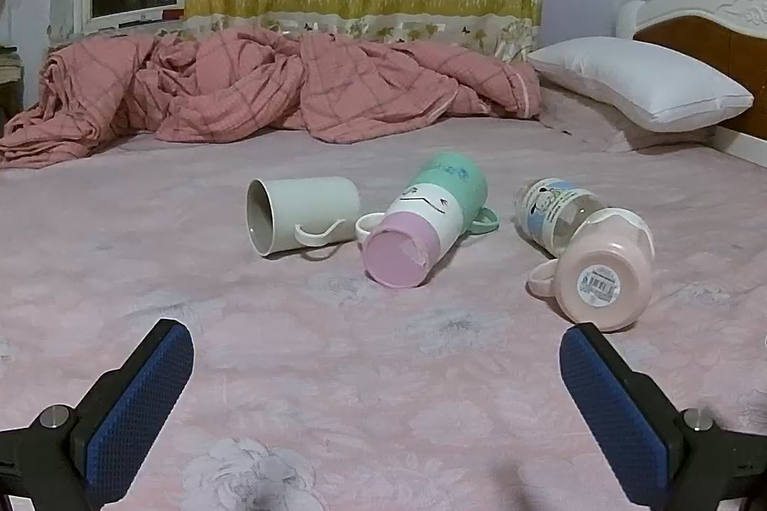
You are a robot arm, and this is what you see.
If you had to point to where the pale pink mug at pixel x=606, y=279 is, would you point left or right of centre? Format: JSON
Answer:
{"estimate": "right"}
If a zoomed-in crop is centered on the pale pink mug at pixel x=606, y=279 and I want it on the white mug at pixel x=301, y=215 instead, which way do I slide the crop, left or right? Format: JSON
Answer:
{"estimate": "left"}
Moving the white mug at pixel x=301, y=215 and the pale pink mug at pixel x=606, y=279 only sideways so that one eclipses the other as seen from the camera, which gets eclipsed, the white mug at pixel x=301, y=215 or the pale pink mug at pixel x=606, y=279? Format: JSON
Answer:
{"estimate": "the white mug"}
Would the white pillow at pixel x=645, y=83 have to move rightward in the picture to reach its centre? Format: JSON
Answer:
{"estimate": "no"}
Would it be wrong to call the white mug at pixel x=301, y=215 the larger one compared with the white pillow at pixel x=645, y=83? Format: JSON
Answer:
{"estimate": "yes"}
